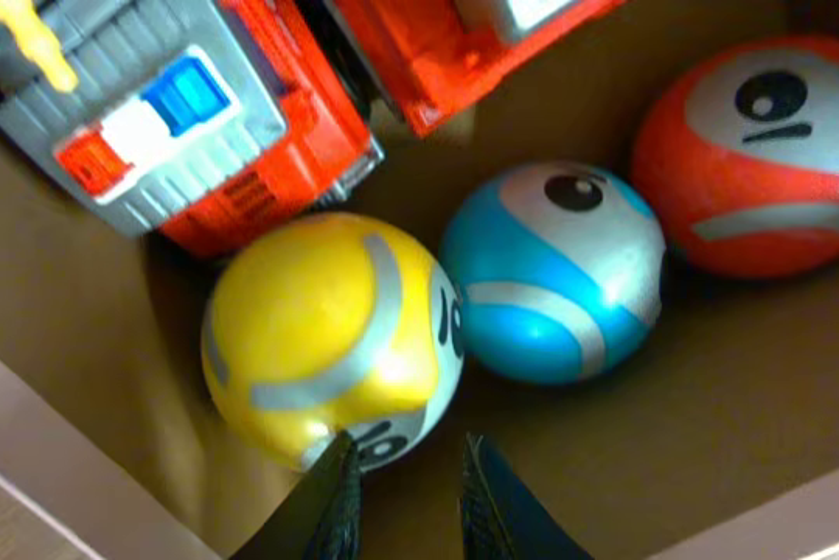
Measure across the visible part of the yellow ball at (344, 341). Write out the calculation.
Actual size ≈ 5.2 cm
Opposite edges: (202, 341), (460, 341)
Size in the image = 460 - 202 = 258 px
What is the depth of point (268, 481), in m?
0.11
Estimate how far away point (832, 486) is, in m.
0.08
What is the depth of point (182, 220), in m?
0.10
